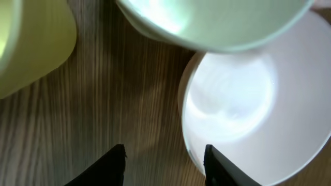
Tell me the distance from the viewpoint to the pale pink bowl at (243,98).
15.1 centimetres
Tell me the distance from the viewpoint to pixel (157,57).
12.9 centimetres
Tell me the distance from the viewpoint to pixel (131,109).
13.4 centimetres
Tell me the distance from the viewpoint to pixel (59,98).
12.0 centimetres
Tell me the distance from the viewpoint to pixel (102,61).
12.1 centimetres
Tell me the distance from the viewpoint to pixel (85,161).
13.5 centimetres
